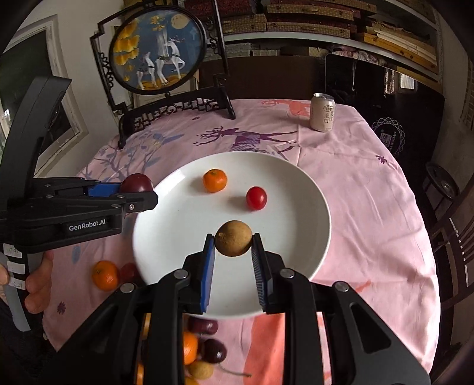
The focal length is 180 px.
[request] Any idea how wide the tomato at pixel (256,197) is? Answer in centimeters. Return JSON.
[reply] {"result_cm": 2.8}
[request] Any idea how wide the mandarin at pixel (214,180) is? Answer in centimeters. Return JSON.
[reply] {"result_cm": 3.7}
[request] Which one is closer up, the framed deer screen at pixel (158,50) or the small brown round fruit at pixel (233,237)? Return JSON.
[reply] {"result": "small brown round fruit"}
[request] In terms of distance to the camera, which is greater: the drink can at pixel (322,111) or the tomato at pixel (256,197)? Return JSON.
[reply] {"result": "drink can"}
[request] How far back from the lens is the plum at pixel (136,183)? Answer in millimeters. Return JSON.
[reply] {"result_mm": 162}
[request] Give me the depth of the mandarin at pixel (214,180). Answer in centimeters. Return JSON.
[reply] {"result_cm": 27.1}
